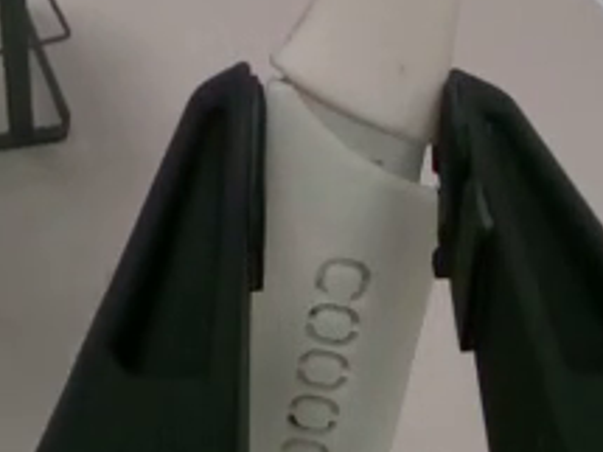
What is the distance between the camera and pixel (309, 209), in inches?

approximately 4.7 in

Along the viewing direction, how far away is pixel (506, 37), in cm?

approximately 54.1 cm

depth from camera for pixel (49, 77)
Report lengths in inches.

approximately 17.7 in

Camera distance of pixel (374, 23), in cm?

approximately 10.8 cm

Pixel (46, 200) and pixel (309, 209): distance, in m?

approximately 0.316 m

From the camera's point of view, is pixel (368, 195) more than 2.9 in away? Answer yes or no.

yes

